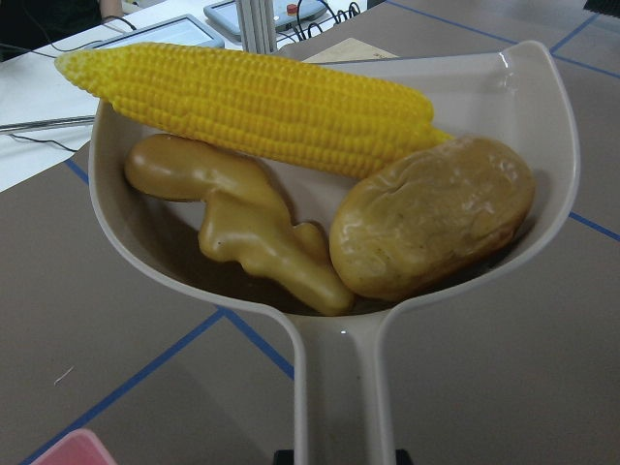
Say the depth of the point at (456, 37). Report lengths in centimeters. Roughly 92.1 centimetres.
Please determine whether the point at (477, 363) is closer to the camera than the point at (207, 106). Write 1 for yes and 0 for no. 0
Find the depth of the point at (325, 385). Report lengths in centimeters. Maybe 14.0 centimetres.
Tell me the distance from the viewpoint to the point at (442, 125). Report lengths in centimeters. Estimated at 24.0 centimetres.
